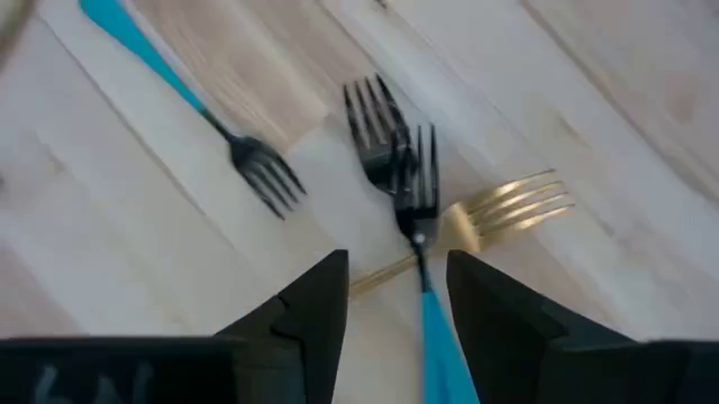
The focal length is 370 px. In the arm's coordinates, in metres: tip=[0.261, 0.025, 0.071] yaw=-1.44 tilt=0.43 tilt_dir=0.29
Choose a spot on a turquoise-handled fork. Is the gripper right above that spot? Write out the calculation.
Turquoise-handled fork: at (418, 241)
Where the gripper would land: (396, 248)
Offset right in the image ≈ 0.011 m
Offset up in the image ≈ 0.004 m
Image right, in the arm's axes = (cos(yaw), sin(yaw)) = (cos(-1.44), sin(-1.44)) = (0.130, -0.991)
Image up, in the arm's axes = (-sin(yaw), cos(yaw)) = (0.991, 0.130)
Move = offset right × image right + offset up × image up = 0.011 × (0.130, -0.991) + 0.004 × (0.991, 0.130) = (0.005, -0.010) m
Target = tip + move = (0.261, 0.025) + (0.005, -0.010) = (0.266, 0.015) m
Distance to move = √(0.005² + (-0.010)²) = 0.011 m
Lined up (within 0.02 m)? 0.011 < 0.02, so yes
